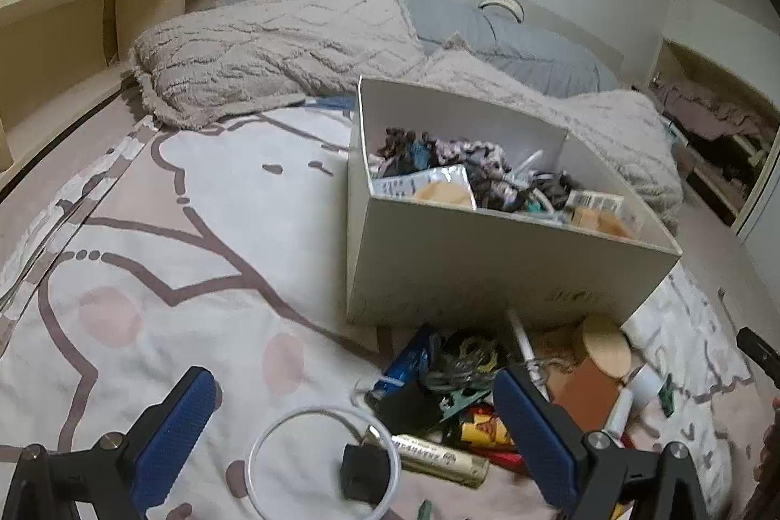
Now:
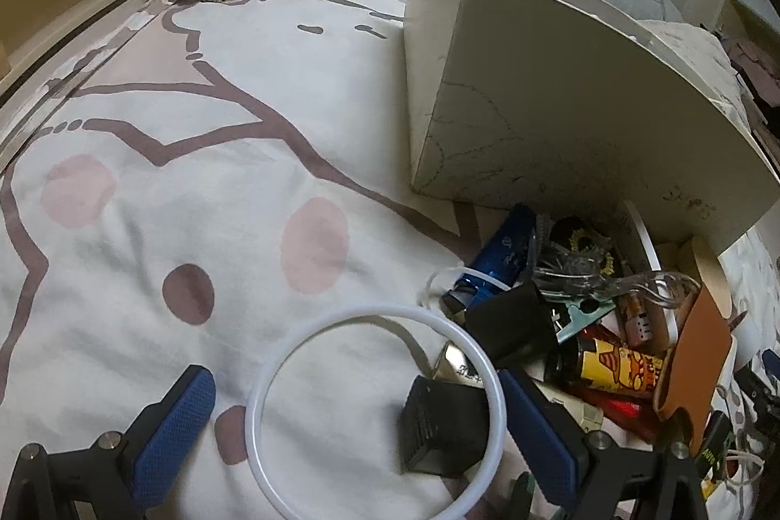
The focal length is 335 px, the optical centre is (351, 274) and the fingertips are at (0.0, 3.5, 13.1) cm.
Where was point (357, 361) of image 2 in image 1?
[312, 435]
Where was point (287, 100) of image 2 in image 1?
[256, 249]
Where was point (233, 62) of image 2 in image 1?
[214, 210]
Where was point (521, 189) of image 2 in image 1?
[425, 314]
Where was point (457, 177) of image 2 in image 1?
[377, 312]
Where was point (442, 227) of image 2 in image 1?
[366, 348]
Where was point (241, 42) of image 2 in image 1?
[218, 184]
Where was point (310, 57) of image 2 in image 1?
[273, 201]
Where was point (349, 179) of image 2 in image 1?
[303, 318]
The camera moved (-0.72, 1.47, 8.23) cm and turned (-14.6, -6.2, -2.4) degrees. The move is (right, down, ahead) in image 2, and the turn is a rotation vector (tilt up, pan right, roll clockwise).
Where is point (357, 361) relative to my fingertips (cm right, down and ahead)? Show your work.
Match in image 1: (312, 435)
Lens distortion: too large to triangulate
Estimated depth ≈ 11.0 cm
Right of the camera = (x - centre x) · depth / focal length = (357 - 351) · 11.0 / 335 = 0.2 cm
Down from the camera = (y - centre y) · depth / focal length = (361 - 274) · 11.0 / 335 = 2.9 cm
From the fingertips = (right, down, depth) - fingertips = (0.2, 2.9, 11.0) - (0.0, 3.5, 13.1) = (0.2, -0.6, -2.1) cm
Would the fingertips close on that exact spot? maybe
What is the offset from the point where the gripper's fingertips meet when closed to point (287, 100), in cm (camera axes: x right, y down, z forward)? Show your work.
Match in image 1: (256, 249)
Lens distortion: too large to triangulate
Estimated depth ≈ 17.9 cm
Right of the camera ≈ -3.8 cm
Down from the camera ≈ -10.5 cm
From the fingertips = (right, down, depth) - fingertips = (-3.8, -10.5, 17.9) - (0.0, 3.5, 13.1) = (-3.8, -14.0, 4.8) cm
Would the fingertips close on that exact spot? no
